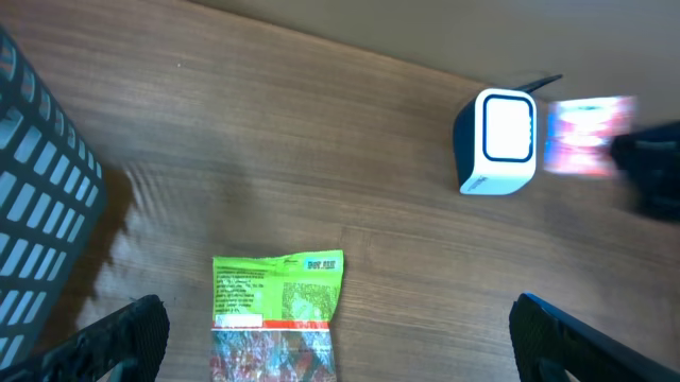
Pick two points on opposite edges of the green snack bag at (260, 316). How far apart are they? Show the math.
Physical size: about 12.2 cm
Edges: (213, 316), (332, 316)
Size in pixels = 332 - 213 = 119 px
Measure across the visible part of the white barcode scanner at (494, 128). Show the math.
Physical size: about 10.3 cm
Edges: (456, 118), (535, 140)
Size in pixels = sqrt((535 - 456)^2 + (140 - 118)^2) = 82 px
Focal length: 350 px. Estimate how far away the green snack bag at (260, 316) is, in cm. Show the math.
Depth = focal length * physical size / size in pixels = 350 * 12.2 / 119 = 35.9 cm
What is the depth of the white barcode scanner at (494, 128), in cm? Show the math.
Depth = focal length * physical size / size in pixels = 350 * 10.3 / 82 = 44.0 cm
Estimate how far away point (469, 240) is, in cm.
45.4
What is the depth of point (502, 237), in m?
0.465
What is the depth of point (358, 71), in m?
0.514
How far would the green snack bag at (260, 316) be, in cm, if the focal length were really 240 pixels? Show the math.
Depth = focal length * physical size / size in pixels = 240 * 12.2 / 119 = 24.6 cm
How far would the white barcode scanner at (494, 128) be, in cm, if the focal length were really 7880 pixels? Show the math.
Depth = focal length * physical size / size in pixels = 7880 * 10.3 / 82 = 989.8 cm
